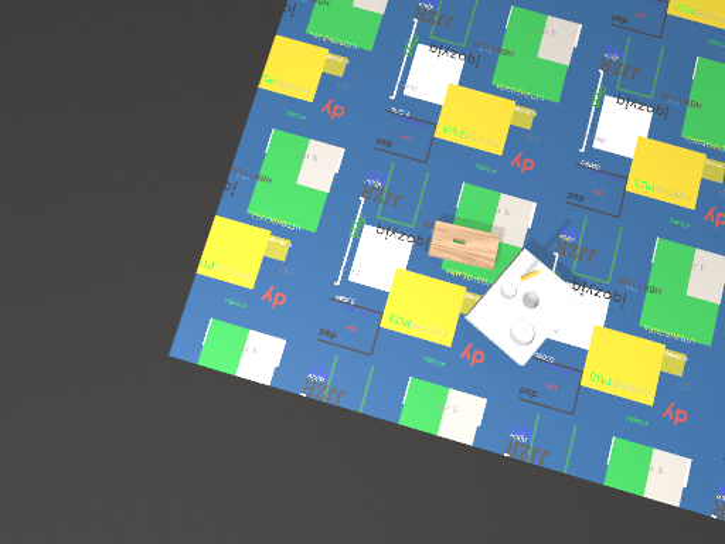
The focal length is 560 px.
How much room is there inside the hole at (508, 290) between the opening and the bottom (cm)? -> roughly 0.5 centimeters
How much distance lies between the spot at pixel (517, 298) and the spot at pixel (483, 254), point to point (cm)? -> roughly 6.9 centimeters
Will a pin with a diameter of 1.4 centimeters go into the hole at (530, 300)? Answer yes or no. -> yes
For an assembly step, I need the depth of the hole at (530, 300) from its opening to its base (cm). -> roughly 1.4 centimeters
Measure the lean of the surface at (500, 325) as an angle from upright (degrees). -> roughly 90 degrees
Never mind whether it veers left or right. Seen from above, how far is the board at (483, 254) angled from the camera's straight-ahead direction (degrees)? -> roughly 81 degrees
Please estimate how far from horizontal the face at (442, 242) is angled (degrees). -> roughly 0 degrees
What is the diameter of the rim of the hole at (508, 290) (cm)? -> roughly 2.0 centimeters
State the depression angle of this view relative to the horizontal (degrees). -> roughly 82 degrees
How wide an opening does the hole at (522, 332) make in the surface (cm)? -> roughly 3.2 centimeters
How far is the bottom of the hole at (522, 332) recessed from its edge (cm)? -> roughly 0.7 centimeters
